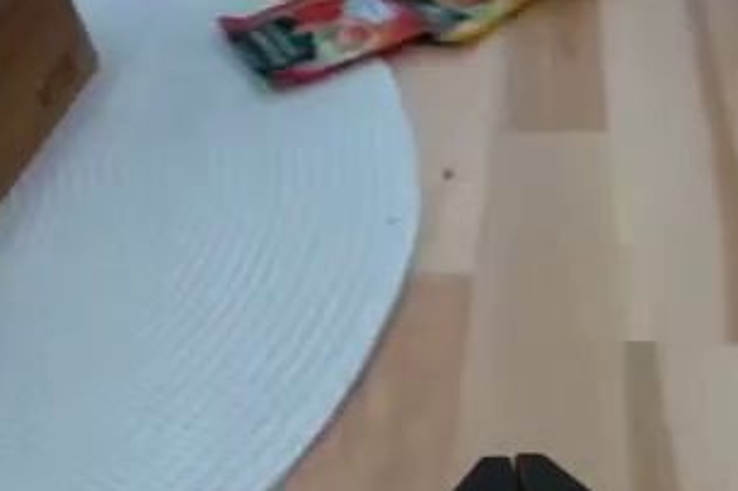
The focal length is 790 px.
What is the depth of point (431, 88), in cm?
31.5
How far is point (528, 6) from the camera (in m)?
0.351
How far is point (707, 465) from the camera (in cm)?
20.8
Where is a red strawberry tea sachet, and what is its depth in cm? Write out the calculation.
Position in the image: (339, 25)
Opposite edges: (241, 57), (407, 4)
Span in pixels = √((407 - 241)² + (57 - 4)²) = 174 px
Real span ≈ 7.7 cm
Distance = focal length × real span / span in pixels = 790 × 7.7 / 174 = 35.0 cm
